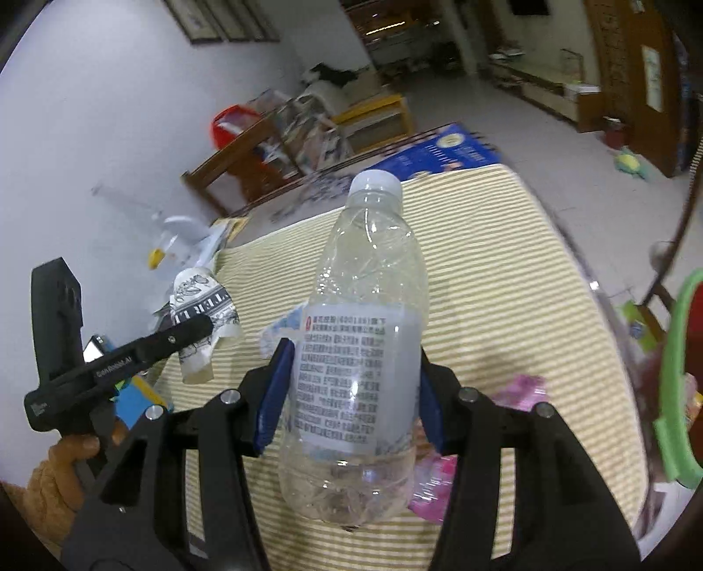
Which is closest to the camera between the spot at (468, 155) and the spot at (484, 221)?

the spot at (484, 221)

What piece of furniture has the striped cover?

Table

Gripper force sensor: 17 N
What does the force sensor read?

17 N

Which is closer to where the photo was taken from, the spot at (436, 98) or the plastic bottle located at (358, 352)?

the plastic bottle located at (358, 352)

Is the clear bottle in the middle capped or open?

It is capped with a white lid.

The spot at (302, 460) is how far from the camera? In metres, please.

0.088 m

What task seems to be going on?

Gripping a clear plastic bottle

